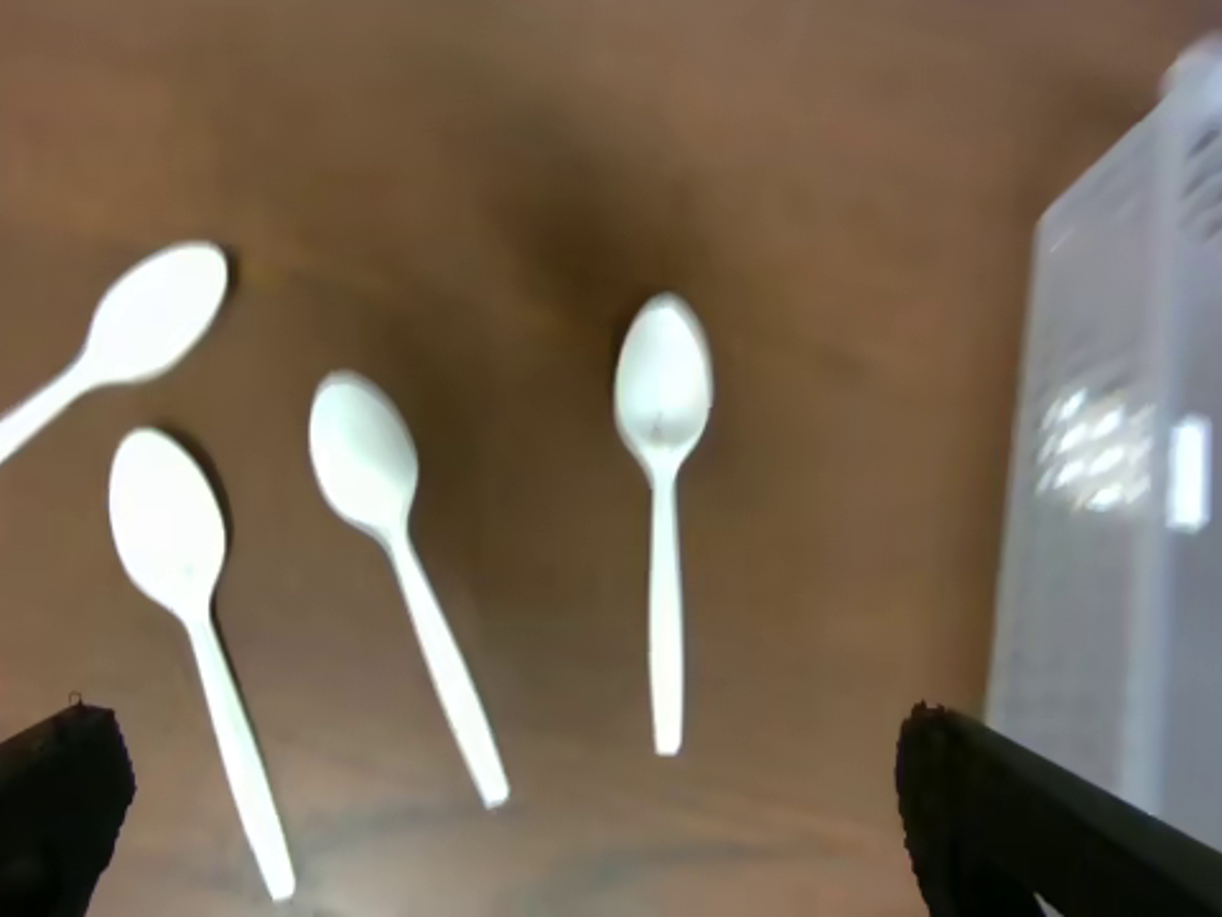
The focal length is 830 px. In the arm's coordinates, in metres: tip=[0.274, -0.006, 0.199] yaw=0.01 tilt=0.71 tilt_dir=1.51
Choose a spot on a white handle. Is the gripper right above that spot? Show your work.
White handle: pixel (449, 671)
Where the gripper would land: (460, 697)
Offset right in the picture ≈ -0.004 m
Offset up in the picture ≈ 0.009 m
Picture right, in the arm's axes = (cos(yaw), sin(yaw)) = (cos(0.01), sin(0.01)) = (1.000, 0.010)
Picture up, in the arm's axes = (-sin(yaw), cos(yaw)) = (-0.010, 1.000)
Move = offset right * picture right + offset up * picture up = -0.004 * (1.000, 0.010) + 0.009 * (-0.010, 1.000) = (-0.004, 0.009) m
Goal = tip + move = (0.274, -0.006) + (-0.004, 0.009) = (0.270, 0.003) m
Length of the move = sqrt((-0.004)^2 + 0.009^2) = 0.010 m
Lined up (within 0.02 m)? 0.010 < 0.02, so yes
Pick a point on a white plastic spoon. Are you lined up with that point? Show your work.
White plastic spoon: pixel (663, 373)
Where the gripper would land: (460, 697)
Offset right in the picture ≈ 0.075 m
Offset up in the picture ≈ 0.122 m
Picture right, in the arm's axes = (cos(yaw), sin(yaw)) = (cos(0.01), sin(0.01)) = (1.000, 0.010)
Picture up, in the arm's axes = (-sin(yaw), cos(yaw)) = (-0.010, 1.000)
Move = offset right * picture right + offset up * picture up = 0.075 * (1.000, 0.010) + 0.122 * (-0.010, 1.000) = (0.074, 0.123) m
Goal = tip + move = (0.274, -0.006) + (0.074, 0.123) = (0.348, 0.117) m
Length of the move = sqrt(0.074^2 + 0.123^2) = 0.144 m
Lined up (within 0.02 m)? 0.144 >= 0.02, so no
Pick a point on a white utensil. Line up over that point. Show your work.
White utensil: pixel (159, 304)
Where the gripper would land: (460, 697)
Offset right in the picture ≈ -0.120 m
Offset up in the picture ≈ 0.144 m
Picture right, in the arm's axes = (cos(yaw), sin(yaw)) = (cos(0.01), sin(0.01)) = (1.000, 0.010)
Picture up, in the arm's axes = (-sin(yaw), cos(yaw)) = (-0.010, 1.000)
Move = offset right * picture right + offset up * picture up = -0.120 * (1.000, 0.010) + 0.144 * (-0.010, 1.000) = (-0.121, 0.143) m
Goal = tip + move = (0.274, -0.006) + (-0.121, 0.143) = (0.153, 0.137) m
Length of the move = sqrt((-0.121)^2 + 0.143^2) = 0.187 m
Lined up already (within 0.02 m)? 0.187 >= 0.02, so no
